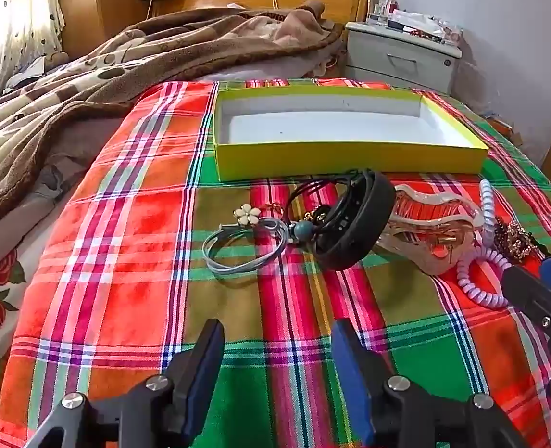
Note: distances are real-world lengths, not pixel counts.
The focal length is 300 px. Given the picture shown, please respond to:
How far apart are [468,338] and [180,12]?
164.2cm

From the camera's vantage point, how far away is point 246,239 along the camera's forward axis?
0.194 meters

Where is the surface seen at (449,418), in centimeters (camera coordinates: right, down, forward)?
(4.9, 5.3, 5.9)

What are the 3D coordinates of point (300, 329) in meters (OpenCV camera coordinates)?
(0.013, 0.055, 0.147)

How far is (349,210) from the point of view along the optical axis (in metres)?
0.181

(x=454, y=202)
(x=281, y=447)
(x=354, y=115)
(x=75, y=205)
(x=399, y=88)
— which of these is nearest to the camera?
(x=281, y=447)

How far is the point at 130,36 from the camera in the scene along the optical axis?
3.447 feet

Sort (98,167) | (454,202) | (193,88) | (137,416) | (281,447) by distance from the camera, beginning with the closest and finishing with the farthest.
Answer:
(137,416) < (281,447) < (454,202) < (98,167) < (193,88)

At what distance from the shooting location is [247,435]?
105 mm

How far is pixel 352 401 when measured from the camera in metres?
0.078

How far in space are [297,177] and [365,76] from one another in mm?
888

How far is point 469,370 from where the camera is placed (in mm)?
122

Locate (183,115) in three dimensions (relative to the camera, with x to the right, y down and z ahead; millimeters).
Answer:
(-114, -137, 341)

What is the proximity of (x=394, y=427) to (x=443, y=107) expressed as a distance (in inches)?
19.92

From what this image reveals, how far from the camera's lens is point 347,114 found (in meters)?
0.349

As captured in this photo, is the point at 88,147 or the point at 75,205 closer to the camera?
the point at 75,205

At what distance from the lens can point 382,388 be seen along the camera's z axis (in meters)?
0.071

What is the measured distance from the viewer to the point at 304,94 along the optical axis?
1.119 feet

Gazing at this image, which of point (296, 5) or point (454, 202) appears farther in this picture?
point (296, 5)

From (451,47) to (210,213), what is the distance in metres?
1.000

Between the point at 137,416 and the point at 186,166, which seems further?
the point at 186,166

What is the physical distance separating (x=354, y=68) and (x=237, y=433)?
1.088m
